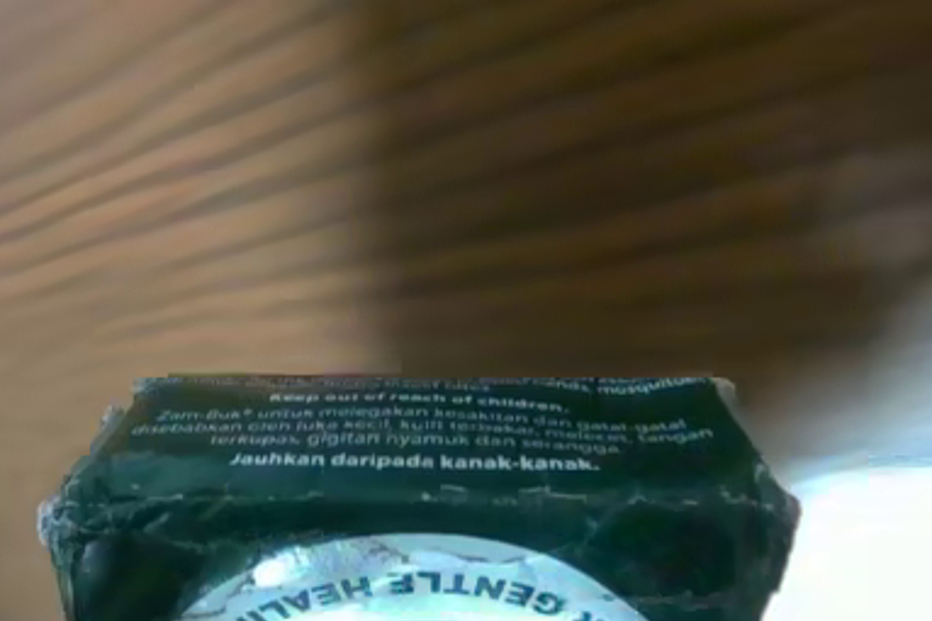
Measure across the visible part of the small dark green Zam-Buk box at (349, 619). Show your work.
Physical size ≈ 5.5 cm
Opposite edges: (69, 619), (760, 619)
Apparent size = 760 − 69 = 691 px
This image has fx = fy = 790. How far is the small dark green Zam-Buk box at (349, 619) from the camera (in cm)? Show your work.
Depth = focal length × physical size / apparent size = 790 × 5.5 / 691 = 6.3 cm
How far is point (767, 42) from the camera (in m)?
0.08
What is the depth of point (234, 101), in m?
0.12
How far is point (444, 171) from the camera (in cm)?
10.5
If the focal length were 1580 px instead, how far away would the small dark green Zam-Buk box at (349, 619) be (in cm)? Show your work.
Depth = focal length × physical size / apparent size = 1580 × 5.5 / 691 = 12.6 cm
